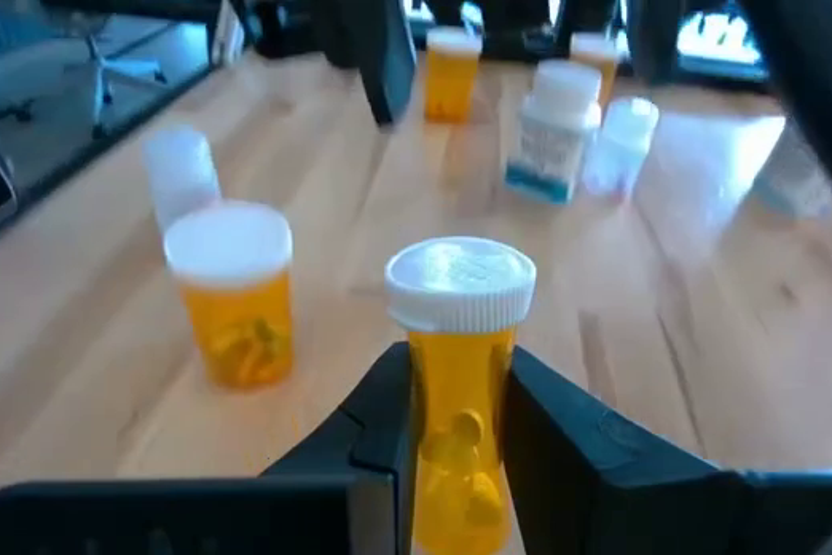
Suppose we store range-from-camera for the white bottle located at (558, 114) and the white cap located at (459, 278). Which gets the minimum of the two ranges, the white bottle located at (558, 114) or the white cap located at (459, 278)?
the white cap

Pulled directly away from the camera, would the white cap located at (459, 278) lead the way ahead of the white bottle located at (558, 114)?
no

